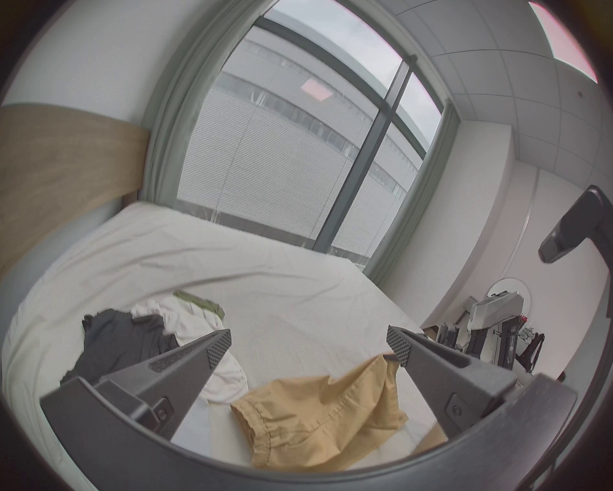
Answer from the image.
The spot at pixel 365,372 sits 343 millimeters from the camera.
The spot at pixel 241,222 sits 1304 millimeters from the camera.
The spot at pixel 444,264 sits 1603 millimeters from the camera.
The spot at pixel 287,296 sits 745 millimeters from the camera.
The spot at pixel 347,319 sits 772 millimeters from the camera.
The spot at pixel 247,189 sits 1226 millimeters from the camera.
